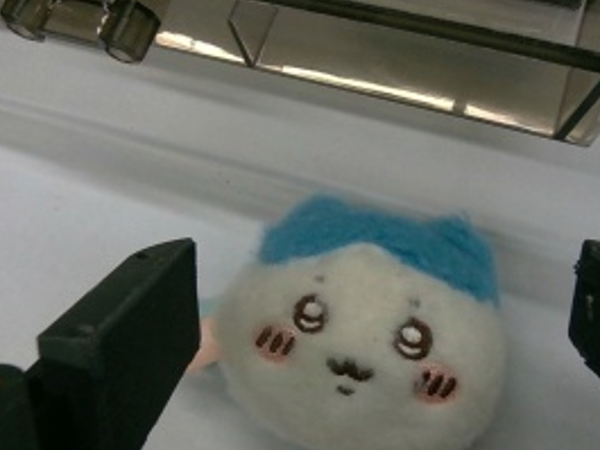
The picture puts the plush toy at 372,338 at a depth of 9.2 cm.
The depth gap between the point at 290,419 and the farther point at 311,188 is 4.6 cm.
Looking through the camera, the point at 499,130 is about 13.9 cm away.
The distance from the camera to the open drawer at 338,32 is 9.2 cm.
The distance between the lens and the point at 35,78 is 16.9 cm.
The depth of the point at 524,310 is 12.2 cm.
